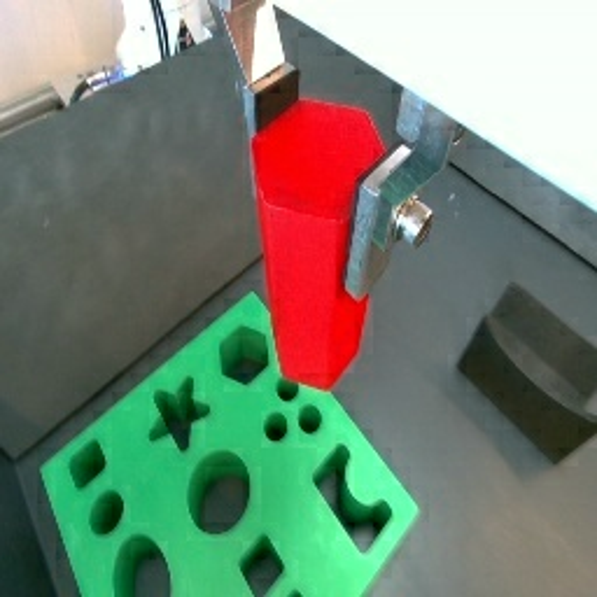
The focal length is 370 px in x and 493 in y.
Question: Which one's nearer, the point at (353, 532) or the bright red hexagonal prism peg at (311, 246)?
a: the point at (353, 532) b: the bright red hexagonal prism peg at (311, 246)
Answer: b

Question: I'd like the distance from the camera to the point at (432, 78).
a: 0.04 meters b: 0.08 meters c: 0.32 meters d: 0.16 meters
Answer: b

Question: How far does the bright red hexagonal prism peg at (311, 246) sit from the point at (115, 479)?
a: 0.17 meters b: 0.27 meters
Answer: b

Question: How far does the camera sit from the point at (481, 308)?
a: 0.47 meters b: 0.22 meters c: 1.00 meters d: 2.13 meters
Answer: a

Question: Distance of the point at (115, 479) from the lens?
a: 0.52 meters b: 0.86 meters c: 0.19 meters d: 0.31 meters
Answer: d

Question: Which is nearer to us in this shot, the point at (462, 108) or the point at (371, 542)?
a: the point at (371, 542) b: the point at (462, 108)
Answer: b

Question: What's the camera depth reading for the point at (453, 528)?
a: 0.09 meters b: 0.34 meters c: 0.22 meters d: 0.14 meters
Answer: b

